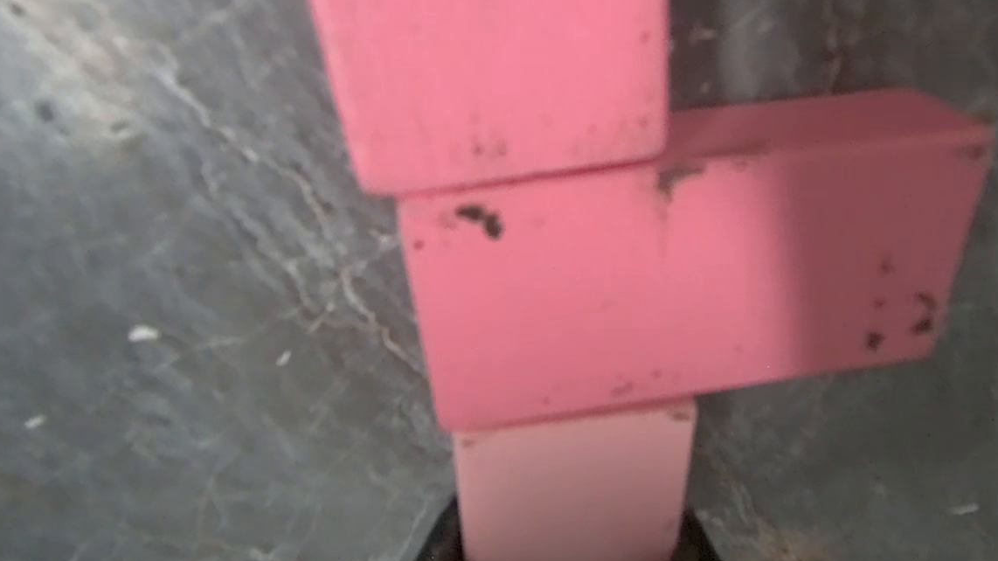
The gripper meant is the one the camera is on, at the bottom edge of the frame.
Aim at the crosswise pink block at (680,275) image vertical direction - Up
wrist image vertical delta from the tool axis to the light pink block at (572,520) - Up by 2.0 centimeters
the crosswise pink block at (680,275) horizontal offset from tool tip - Right by 1.0 centimeters
depth reading for the crosswise pink block at (680,275) - 5.9 centimeters
